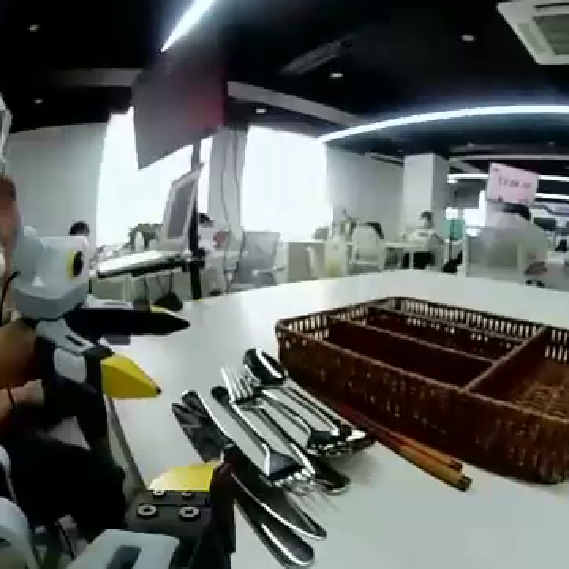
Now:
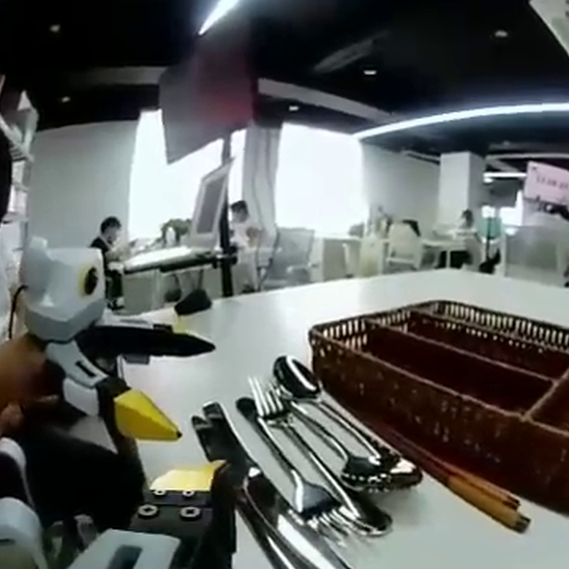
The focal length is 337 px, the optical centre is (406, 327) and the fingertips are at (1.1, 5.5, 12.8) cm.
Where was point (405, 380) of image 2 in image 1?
[361, 364]
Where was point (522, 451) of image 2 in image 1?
[464, 422]
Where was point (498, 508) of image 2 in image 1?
[443, 470]
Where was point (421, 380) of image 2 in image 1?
[375, 363]
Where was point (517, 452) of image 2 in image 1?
[459, 423]
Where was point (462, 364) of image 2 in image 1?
[414, 351]
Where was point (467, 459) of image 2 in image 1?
[415, 430]
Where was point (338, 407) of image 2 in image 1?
[302, 391]
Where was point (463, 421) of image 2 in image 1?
[411, 398]
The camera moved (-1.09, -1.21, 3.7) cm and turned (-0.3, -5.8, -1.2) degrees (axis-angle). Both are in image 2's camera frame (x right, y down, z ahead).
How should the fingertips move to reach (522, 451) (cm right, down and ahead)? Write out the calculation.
Match in image 1: (464, 422)
Lens distortion: too large to triangulate
Depth: about 19.7 cm
Right of the camera: about 7.5 cm
Down from the camera: about 8.0 cm
Offset = (right, down, depth) - fingertips = (7.5, 8.0, 19.7) - (1.1, 5.5, 12.8) = (6.4, 2.5, 6.9) cm
Would the fingertips close on that exact spot? no
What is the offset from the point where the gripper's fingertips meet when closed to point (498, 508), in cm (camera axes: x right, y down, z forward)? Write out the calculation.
Match in image 1: (443, 470)
Lens distortion: too large to triangulate
Depth: about 18.0 cm
Right of the camera: about 5.7 cm
Down from the camera: about 11.1 cm
Offset = (right, down, depth) - fingertips = (5.7, 11.1, 18.0) - (1.1, 5.5, 12.8) = (4.6, 5.6, 5.2) cm
Would the fingertips close on that exact spot? no
